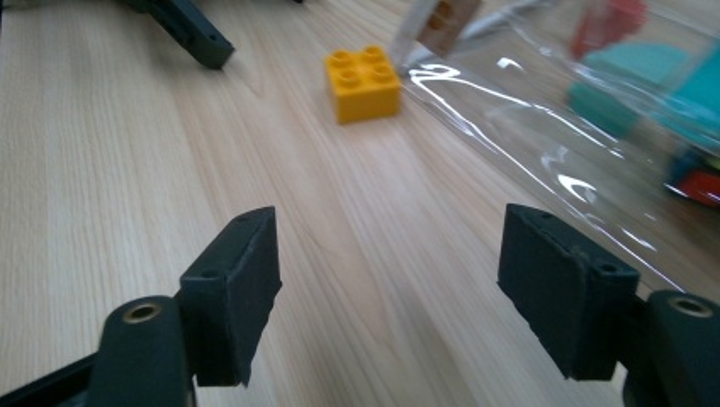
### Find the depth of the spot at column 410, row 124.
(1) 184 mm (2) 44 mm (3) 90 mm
(1)

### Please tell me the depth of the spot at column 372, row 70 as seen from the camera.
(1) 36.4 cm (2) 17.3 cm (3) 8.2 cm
(2)

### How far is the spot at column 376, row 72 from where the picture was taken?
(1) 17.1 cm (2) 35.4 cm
(1)

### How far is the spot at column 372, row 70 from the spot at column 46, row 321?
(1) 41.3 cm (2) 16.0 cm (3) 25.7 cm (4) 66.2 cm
(2)

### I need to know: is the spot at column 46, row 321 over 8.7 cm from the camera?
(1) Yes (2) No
(1)

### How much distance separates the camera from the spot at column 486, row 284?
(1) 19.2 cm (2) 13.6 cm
(2)

